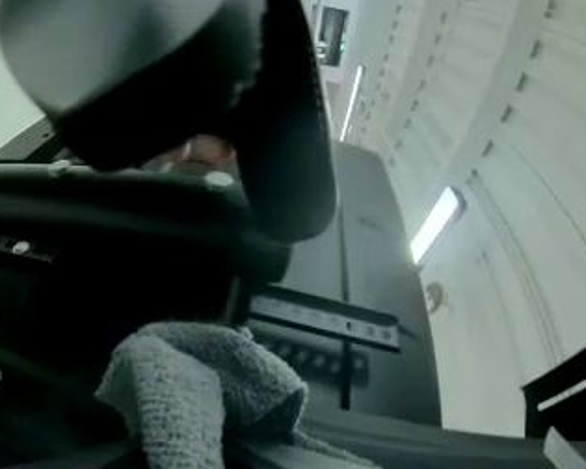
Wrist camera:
If I drew a straight line from the surface at <317, 462> to the surface at <166, 382>, how long would it be?
[1] 53 mm
[2] 26 mm
1
If I drew a straight line from the surface at <372, 227> to the surface at <384, 211>, how long would it be?
[1] 64 mm
[2] 37 mm
1
If I drew a straight line from the surface at <304, 134> to the surface at <389, 110>, how long would it be?
[1] 4151 mm
[2] 1909 mm
[3] 878 mm
[4] 9026 mm
1
Work out how far the surface at <389, 110> is from the camera's viewpoint.
[1] 1530 mm
[2] 3714 mm
[3] 2384 mm
2
What depth would a depth sensor at the camera report for the surface at <166, 382>?
[1] 35 mm
[2] 52 mm
[3] 76 mm
3
